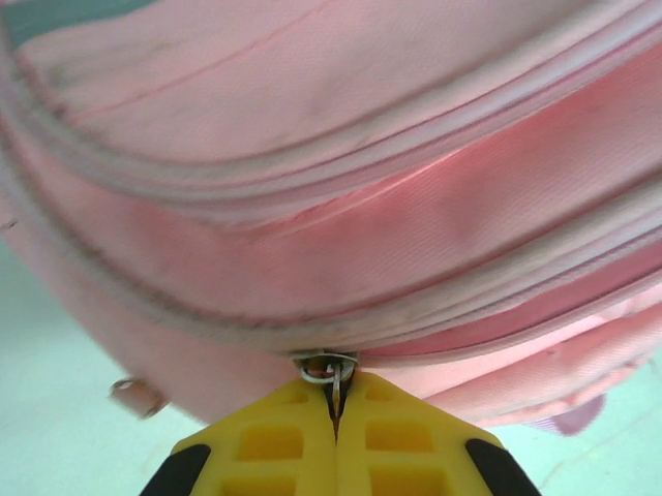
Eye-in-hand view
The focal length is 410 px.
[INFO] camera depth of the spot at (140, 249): 10.6 centimetres
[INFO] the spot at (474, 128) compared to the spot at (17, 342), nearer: The spot at (474, 128)
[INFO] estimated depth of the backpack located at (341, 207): 9.1 centimetres
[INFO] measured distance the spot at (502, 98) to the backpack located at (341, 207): 3.9 centimetres
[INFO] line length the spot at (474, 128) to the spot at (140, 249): 8.7 centimetres
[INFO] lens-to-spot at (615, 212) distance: 7.6 centimetres
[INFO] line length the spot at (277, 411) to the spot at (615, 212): 7.3 centimetres
